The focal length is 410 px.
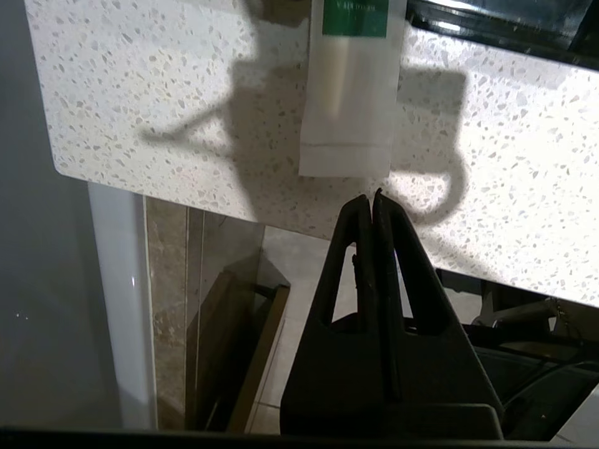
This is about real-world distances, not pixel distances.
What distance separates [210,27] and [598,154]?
212 millimetres

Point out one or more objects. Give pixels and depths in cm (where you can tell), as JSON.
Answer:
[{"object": "green-marked packet", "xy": [350, 93]}, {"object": "counter", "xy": [531, 188], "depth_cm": 21.7}]

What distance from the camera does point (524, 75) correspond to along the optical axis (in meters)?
0.19

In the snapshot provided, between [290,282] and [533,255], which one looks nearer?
[533,255]

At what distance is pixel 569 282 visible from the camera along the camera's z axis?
24.3cm

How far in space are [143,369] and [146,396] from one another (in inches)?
2.92

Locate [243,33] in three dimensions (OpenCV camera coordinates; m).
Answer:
(-0.027, -0.096, 0.207)

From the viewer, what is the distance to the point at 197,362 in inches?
32.65

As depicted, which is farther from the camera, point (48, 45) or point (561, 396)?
point (561, 396)

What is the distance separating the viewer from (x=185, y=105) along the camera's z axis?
234 millimetres

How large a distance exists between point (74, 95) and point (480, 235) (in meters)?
0.25

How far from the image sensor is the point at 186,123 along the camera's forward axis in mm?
239

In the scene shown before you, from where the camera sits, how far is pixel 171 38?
216 millimetres

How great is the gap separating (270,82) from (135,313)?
1.895 ft

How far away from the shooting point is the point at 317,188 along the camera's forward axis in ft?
0.80

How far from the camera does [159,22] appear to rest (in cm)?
21.3

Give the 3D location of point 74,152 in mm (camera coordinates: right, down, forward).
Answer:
(-137, -44, 263)
